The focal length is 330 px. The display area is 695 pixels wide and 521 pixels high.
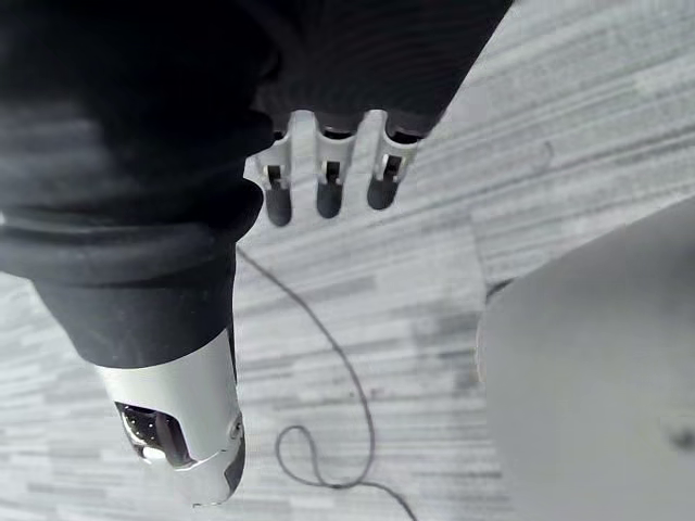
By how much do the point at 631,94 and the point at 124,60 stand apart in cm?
67.1

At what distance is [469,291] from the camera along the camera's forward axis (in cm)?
54.6

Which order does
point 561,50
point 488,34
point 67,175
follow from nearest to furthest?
point 67,175, point 488,34, point 561,50

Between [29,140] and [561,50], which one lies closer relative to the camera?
[29,140]

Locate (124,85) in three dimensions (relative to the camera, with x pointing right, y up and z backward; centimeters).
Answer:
(-2.2, 2.0, -3.5)

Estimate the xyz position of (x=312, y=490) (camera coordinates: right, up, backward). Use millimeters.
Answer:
(-51, -439, -658)

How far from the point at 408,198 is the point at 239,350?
19.34 inches

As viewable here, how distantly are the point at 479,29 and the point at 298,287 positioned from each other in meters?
0.64

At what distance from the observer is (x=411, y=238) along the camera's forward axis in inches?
23.20

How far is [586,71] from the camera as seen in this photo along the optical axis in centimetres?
49.6

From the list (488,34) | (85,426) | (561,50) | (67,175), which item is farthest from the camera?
(85,426)

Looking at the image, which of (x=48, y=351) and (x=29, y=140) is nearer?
(x=29, y=140)

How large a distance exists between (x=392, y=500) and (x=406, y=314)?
13.26 inches

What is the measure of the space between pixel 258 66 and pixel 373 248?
0.58 m

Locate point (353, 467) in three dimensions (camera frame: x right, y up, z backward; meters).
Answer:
(0.030, -0.373, -0.624)

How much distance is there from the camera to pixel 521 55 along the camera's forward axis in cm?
53.2

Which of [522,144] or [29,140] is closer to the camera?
[29,140]

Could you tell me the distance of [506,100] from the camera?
0.54 m

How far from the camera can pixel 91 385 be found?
953 millimetres

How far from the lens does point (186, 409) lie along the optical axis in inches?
2.39

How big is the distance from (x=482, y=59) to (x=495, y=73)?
0.113 feet

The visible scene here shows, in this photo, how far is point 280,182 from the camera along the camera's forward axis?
0.17 meters

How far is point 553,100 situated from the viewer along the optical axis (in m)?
0.51
